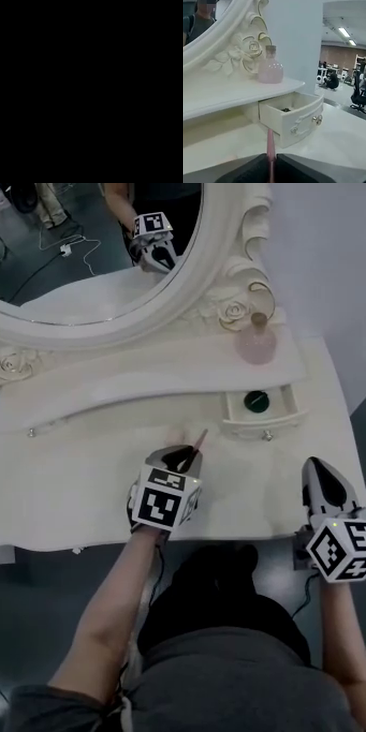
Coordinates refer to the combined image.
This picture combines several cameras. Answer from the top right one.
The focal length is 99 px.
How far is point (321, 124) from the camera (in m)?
0.26
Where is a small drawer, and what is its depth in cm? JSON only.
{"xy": [291, 116], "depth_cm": 17.1}
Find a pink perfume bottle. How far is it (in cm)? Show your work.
Position in the image: (270, 68)
Edges: (259, 64), (281, 64)
Apparent span = 281 - 259 = 22 px
Physical span ~ 6.2 cm
Distance = focal length * physical span / apparent span = 99 * 6.2 / 22 = 27.9 cm
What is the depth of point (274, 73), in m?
0.27
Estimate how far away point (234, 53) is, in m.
0.25
